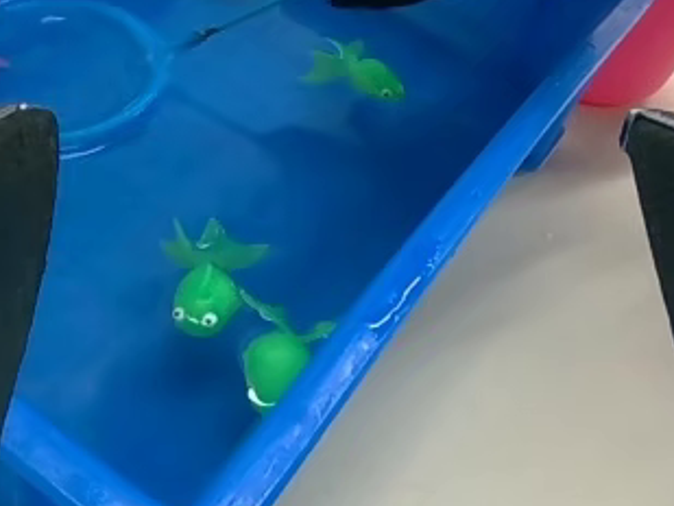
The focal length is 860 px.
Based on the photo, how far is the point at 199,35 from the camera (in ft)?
1.09

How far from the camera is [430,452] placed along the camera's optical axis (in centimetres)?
25.0

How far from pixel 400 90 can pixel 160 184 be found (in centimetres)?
11.1

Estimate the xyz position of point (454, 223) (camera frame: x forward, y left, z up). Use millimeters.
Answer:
(210, -28, 7)

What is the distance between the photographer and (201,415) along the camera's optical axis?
0.23 metres

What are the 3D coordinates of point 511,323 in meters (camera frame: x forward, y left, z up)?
(0.287, -0.057, -0.023)

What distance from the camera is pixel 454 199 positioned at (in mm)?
214

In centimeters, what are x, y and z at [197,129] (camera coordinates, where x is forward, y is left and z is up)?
(29.4, 4.9, 4.3)

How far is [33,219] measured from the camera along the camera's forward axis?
8.8cm

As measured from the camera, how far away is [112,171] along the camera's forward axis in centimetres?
26.8

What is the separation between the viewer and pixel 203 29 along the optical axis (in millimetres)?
334

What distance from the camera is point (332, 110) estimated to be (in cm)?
32.1

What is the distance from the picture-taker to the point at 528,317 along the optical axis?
0.29m

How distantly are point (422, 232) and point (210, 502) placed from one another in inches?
3.33

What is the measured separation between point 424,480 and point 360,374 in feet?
0.26
